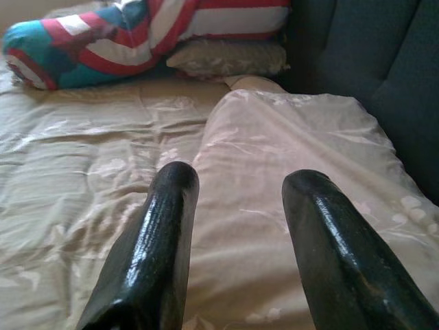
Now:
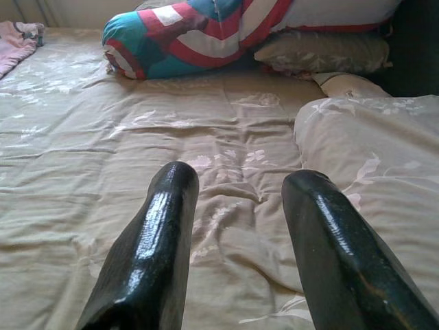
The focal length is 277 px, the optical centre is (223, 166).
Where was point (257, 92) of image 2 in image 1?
[172, 96]
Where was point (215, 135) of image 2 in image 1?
[130, 138]
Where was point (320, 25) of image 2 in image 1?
[223, 33]
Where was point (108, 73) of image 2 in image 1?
[14, 84]
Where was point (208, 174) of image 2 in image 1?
[122, 175]
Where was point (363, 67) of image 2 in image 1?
[267, 70]
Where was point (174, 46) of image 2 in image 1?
[84, 55]
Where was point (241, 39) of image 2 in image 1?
[152, 47]
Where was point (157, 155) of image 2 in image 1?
[69, 163]
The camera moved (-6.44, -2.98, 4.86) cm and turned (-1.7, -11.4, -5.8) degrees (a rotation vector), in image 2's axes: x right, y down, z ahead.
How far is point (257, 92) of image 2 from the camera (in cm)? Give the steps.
In image 1: (172, 96)
Lens distortion: small
With the camera's turn undone = (172, 96) rotated by (1.7, 11.4, 5.8) degrees = (235, 86)
Parallax in x = 235 − 257 = -22 px
Pixels from centre = 235 − 223 = 12 px
Depth = (focal length × move right − pixels from centre × move ahead) ÷ parallax = (277 × (-6.44) − 12 × 4.86) ÷ (-22) = (-1783.88 − 58.32) ÷ (-22) = -1842.2 ÷ (-22) = 83.7 cm
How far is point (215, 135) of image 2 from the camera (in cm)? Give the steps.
In image 1: (130, 138)
Lens distortion: small
With the camera's turn undone = (130, 138) rotated by (1.7, 11.4, 5.8) degrees = (191, 125)
Parallax in x = 191 − 215 = -24 px
Pixels from centre = 191 − 223 = -32 px
Depth = (focal length × move right − pixels from centre × move ahead) ÷ parallax = (277 × (-6.44) − (-32) × 4.86) ÷ (-24) = (-1783.88 − (-155.52)) ÷ (-24) = -1628.36 ÷ (-24) = 67.8 cm
